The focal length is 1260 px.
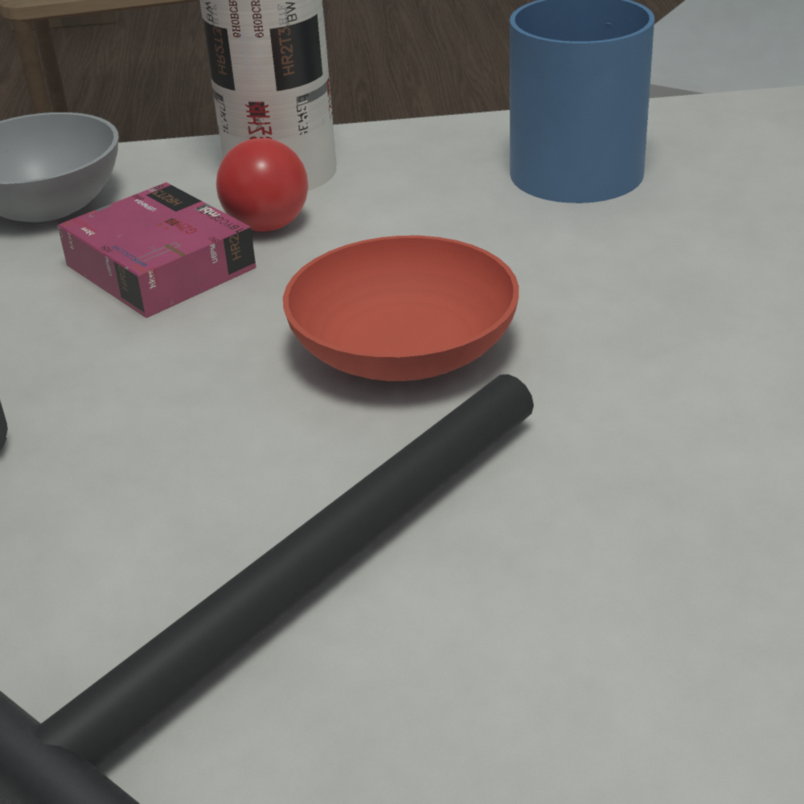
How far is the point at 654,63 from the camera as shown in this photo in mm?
1587

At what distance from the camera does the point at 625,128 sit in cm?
77.7

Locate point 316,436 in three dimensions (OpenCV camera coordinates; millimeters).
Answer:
(-42, 17, 612)

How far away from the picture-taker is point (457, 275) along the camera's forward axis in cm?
69.6

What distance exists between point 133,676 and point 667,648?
203 mm

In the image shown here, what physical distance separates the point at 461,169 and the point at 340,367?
273 mm

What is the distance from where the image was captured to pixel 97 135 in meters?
0.845

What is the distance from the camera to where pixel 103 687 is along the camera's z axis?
0.454 meters

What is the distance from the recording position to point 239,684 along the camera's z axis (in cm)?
48.5

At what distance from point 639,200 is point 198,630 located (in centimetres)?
44.8

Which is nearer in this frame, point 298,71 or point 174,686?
point 174,686

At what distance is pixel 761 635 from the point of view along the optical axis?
49.2 cm

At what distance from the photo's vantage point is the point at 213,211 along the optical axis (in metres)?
0.751

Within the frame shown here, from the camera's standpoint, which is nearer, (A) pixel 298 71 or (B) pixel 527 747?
(B) pixel 527 747

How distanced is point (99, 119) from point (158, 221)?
13.9 cm

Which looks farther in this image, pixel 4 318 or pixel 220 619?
pixel 4 318

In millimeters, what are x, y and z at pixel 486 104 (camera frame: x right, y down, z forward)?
(179, -631, 2674)

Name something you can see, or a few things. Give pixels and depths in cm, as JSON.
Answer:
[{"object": "ball", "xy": [262, 184], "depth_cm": 75.0}, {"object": "mug", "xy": [579, 98], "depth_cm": 75.8}]
